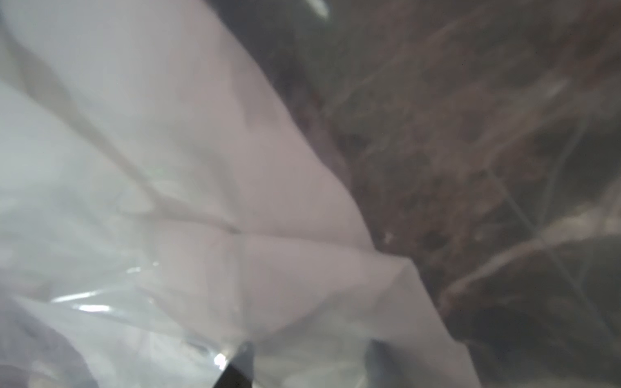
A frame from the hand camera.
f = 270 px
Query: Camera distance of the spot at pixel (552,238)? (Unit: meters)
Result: 0.068 meters.
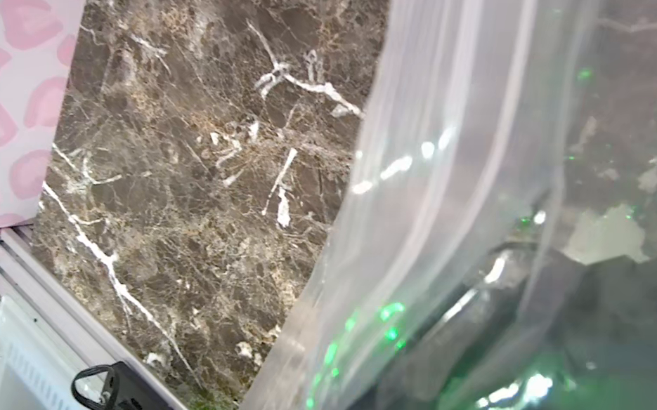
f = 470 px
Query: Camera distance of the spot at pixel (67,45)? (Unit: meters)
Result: 0.496 meters.
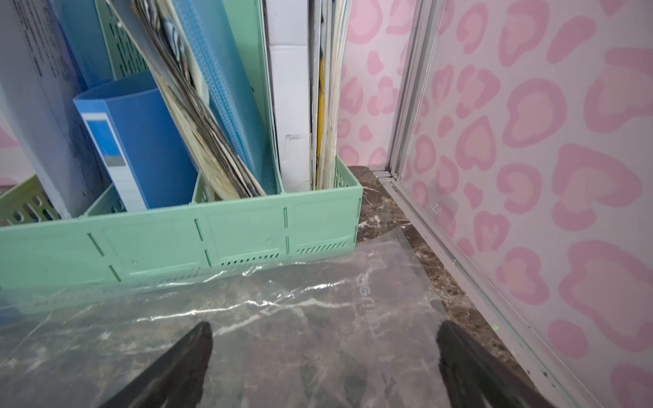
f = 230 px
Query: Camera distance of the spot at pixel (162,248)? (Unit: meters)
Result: 0.214 meters.
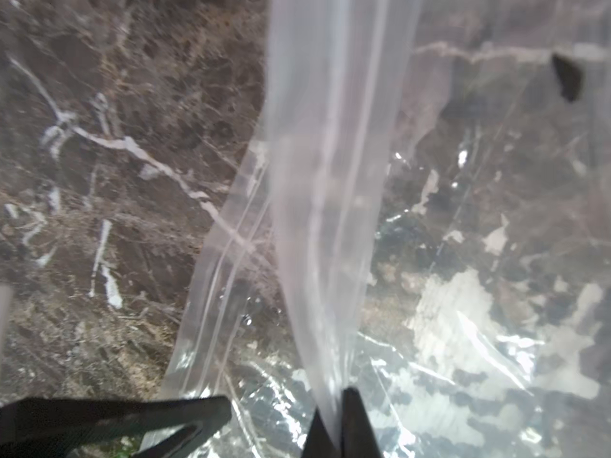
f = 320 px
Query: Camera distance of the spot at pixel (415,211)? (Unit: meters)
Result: 0.147 meters.
